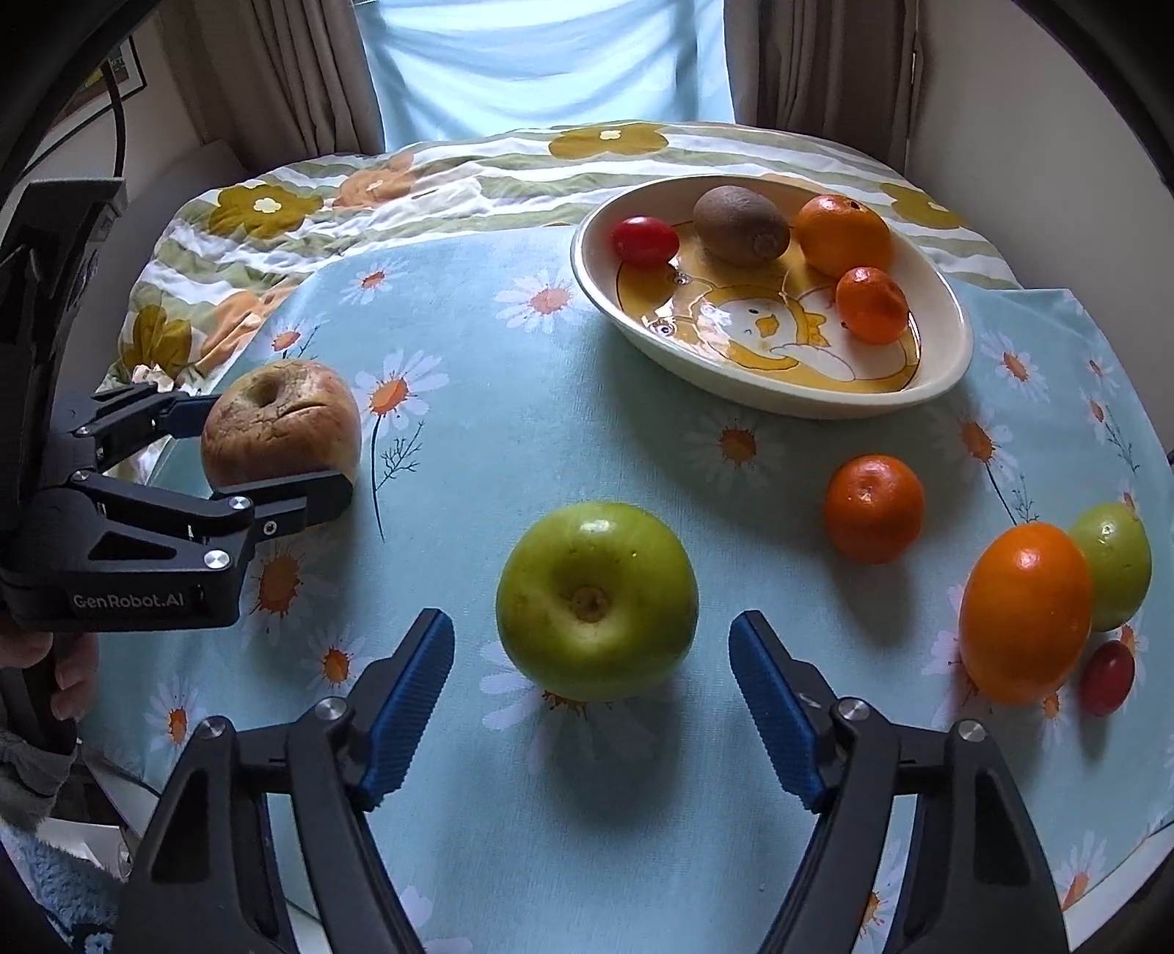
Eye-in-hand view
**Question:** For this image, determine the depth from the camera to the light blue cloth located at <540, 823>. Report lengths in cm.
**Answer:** 11.0cm.

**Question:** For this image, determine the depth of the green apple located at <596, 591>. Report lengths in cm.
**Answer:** 9.9cm.

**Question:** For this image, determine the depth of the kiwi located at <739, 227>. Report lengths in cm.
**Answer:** 18.4cm.

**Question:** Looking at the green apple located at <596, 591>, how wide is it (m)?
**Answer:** 0.047m.

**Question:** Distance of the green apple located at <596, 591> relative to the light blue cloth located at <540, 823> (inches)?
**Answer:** 3.1in.

